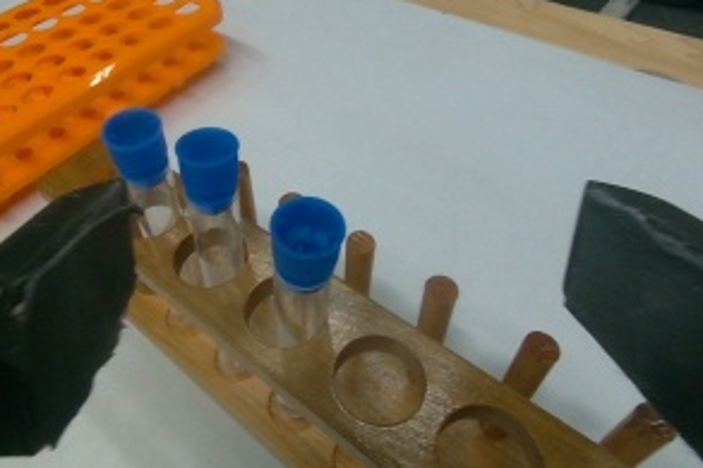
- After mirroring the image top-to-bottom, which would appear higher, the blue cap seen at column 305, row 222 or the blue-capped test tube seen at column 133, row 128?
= the blue cap
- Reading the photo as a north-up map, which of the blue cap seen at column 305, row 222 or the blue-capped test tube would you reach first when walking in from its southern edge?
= the blue cap
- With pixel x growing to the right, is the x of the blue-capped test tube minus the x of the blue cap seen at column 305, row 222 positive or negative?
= negative
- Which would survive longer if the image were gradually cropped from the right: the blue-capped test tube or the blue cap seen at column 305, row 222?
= the blue-capped test tube
